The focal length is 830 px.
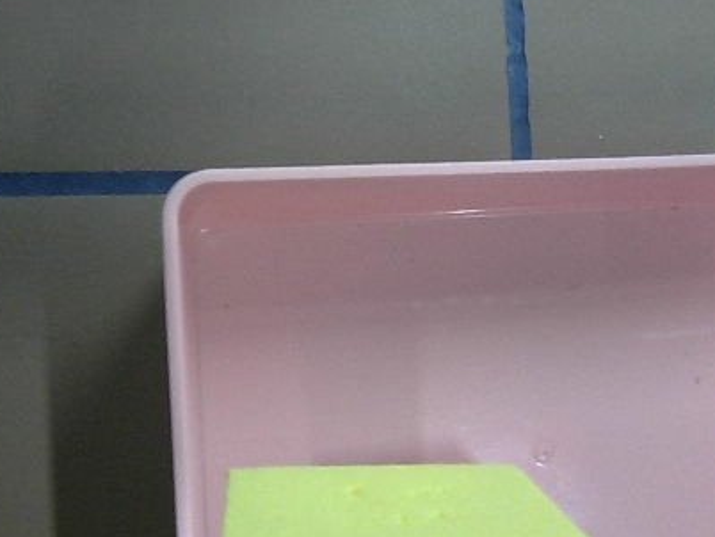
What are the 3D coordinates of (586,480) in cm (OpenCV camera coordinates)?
(10.6, 9.8, 38.6)

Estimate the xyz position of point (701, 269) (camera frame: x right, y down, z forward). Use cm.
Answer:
(16.6, 0.0, 40.3)

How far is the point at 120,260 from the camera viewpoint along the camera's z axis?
1.127ft

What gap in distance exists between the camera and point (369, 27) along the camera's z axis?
37.1cm

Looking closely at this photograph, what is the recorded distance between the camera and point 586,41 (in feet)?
1.296

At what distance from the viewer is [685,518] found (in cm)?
39.7

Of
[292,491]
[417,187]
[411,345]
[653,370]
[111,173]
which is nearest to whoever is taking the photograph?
[292,491]

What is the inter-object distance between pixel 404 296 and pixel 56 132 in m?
0.164

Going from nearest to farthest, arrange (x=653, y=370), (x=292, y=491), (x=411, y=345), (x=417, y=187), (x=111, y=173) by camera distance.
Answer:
(x=292, y=491) → (x=417, y=187) → (x=111, y=173) → (x=411, y=345) → (x=653, y=370)

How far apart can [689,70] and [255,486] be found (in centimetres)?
29.7

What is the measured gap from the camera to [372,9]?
37.2 centimetres

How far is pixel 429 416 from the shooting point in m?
0.370

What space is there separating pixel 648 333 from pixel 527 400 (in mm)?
69

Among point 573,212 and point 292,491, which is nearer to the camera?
point 292,491

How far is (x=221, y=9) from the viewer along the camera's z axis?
0.357 metres

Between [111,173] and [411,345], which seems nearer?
[111,173]

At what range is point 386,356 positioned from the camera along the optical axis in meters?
0.367

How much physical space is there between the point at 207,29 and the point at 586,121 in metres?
0.181

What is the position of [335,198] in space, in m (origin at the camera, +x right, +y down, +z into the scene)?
(-0.008, -0.026, 0.309)

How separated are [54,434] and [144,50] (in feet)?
0.540

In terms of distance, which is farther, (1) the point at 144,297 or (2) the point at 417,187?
(1) the point at 144,297

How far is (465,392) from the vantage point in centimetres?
37.4

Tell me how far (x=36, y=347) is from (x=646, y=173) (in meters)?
0.248
